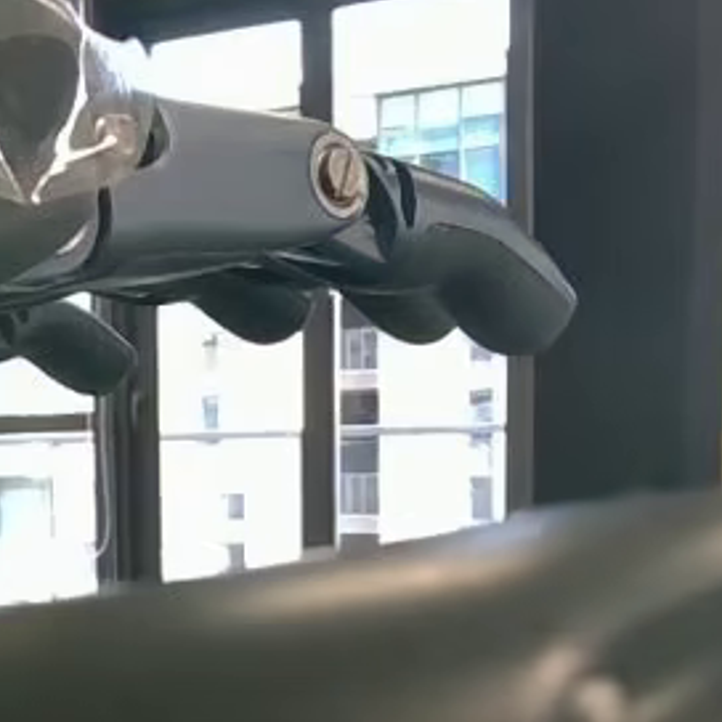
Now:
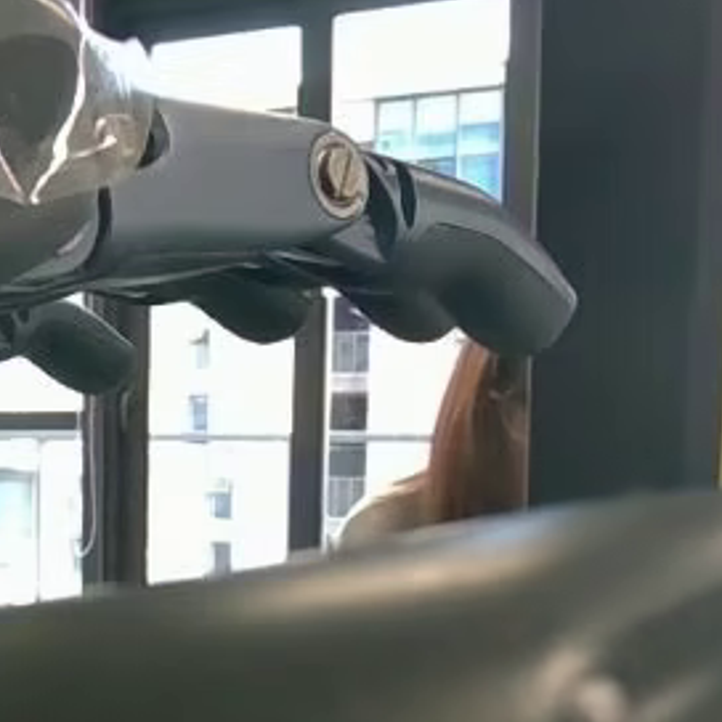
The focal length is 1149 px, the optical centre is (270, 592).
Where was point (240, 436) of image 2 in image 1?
[251, 434]
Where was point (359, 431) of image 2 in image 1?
[371, 425]
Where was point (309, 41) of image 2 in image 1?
[308, 37]
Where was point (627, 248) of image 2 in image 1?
[626, 189]
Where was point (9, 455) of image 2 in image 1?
[22, 461]
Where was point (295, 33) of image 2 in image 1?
[295, 29]
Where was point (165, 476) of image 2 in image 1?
[177, 477]
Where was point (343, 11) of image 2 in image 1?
[342, 5]
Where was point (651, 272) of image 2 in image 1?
[650, 212]
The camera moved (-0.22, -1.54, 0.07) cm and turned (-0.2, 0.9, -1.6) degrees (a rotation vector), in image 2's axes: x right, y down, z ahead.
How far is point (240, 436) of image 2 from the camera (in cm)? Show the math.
Match in image 1: (251, 434)
Lens distortion: small
Corrected for the turn = (251, 434) rotated by (0.2, -0.9, 1.6) degrees = (237, 429)
Disparity in y = 429 − 436 = -7 px, too small to triangulate
Depth ≈ 248.2 cm
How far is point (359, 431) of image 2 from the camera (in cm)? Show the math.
Match in image 1: (371, 425)
Lens distortion: small
Corrected for the turn = (371, 425) rotated by (0.2, -0.9, 1.6) degrees = (358, 424)
Disparity in y = 424 − 431 = -7 px, too small to triangulate
Depth ≈ 246.5 cm
